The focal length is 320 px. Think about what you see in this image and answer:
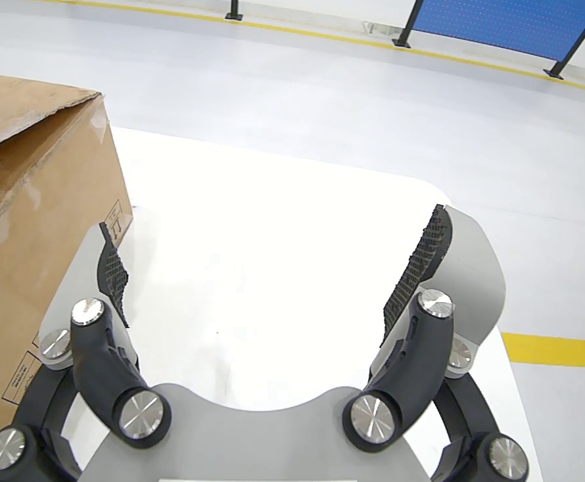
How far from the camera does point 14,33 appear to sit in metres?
1.751

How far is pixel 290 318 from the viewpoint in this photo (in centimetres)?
32.8

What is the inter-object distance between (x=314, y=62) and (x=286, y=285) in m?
2.144

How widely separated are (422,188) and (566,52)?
10.883 feet

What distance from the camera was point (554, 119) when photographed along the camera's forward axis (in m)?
2.064

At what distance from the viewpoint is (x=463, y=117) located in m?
1.879

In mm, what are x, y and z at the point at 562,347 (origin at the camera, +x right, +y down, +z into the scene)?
(868, 348, 1055)

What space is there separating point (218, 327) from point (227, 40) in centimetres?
237.0

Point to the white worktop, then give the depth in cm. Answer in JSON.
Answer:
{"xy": [275, 179], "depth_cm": 43.4}

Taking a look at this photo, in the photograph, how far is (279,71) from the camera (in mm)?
1901

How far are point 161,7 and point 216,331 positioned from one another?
299.2 cm

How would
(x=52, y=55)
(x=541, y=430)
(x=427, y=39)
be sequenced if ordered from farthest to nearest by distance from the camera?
1. (x=427, y=39)
2. (x=52, y=55)
3. (x=541, y=430)

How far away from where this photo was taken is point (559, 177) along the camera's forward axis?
1.647 meters

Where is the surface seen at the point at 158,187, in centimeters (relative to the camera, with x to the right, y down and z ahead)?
(-17.6, -6.8, 39.0)

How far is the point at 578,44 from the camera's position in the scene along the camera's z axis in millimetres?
2431

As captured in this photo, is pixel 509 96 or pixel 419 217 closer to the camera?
pixel 419 217

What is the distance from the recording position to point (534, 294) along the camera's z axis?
3.828 feet
